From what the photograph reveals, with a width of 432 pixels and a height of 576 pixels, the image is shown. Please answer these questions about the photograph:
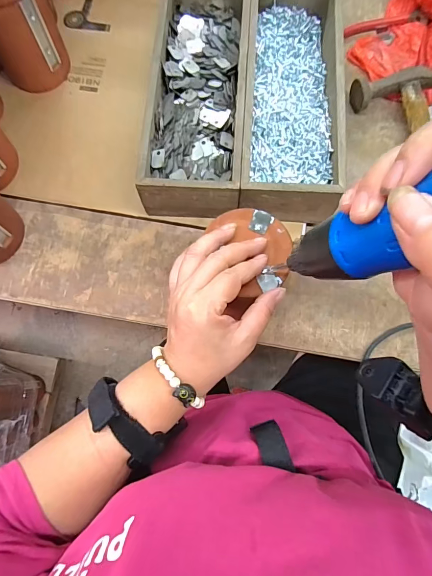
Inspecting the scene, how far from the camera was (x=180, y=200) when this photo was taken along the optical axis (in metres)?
0.36

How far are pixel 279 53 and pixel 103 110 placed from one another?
221mm

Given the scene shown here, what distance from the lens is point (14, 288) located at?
39.6 centimetres

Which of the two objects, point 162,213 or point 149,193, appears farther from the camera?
point 162,213

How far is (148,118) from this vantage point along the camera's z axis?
0.36m

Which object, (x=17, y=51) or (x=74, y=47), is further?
(x=74, y=47)

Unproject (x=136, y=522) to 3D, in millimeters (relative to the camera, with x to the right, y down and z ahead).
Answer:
(-44, 131, 192)

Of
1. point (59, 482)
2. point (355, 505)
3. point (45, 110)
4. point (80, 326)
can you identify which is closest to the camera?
point (355, 505)

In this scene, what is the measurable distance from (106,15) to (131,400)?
507 millimetres

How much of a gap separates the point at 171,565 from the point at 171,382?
0.392 ft

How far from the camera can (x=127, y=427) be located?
26.5 cm

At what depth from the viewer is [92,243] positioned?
1.347ft

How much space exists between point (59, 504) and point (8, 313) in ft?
3.25

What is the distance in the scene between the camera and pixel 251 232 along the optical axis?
0.31m

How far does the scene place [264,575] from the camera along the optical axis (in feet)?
0.54

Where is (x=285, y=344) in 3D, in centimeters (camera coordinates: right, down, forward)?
(7.4, 6.1, 38.0)

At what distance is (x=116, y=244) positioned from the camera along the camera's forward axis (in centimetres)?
41.1

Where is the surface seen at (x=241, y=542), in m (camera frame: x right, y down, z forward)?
(0.013, 0.133, 0.180)

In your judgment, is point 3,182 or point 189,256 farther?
point 3,182

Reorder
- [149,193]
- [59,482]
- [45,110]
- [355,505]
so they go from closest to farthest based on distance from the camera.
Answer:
[355,505], [59,482], [149,193], [45,110]

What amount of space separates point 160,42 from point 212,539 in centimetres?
44.8

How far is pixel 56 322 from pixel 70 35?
31.23 inches

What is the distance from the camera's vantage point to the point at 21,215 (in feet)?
1.38
